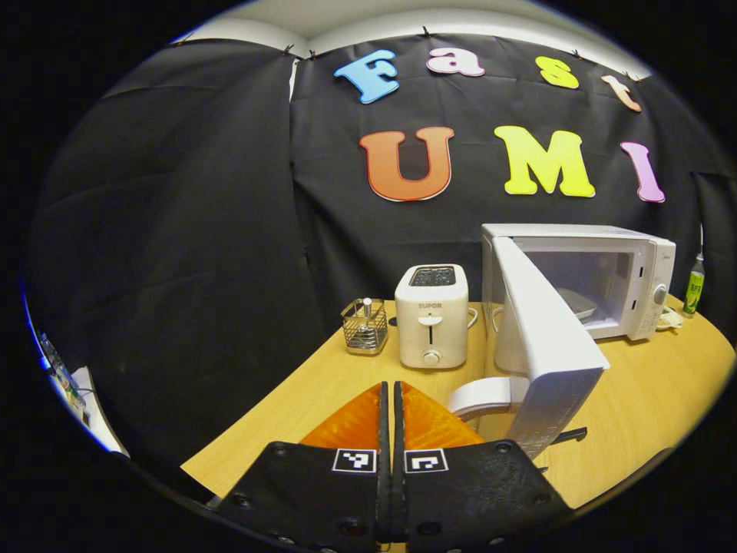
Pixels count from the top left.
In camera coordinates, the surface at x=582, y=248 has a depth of 27.9 cm.
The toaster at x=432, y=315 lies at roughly 35.9 cm from the camera.
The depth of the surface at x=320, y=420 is 29.5 cm.
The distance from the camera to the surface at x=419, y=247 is 73.3 cm.
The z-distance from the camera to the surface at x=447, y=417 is 9.2 cm.
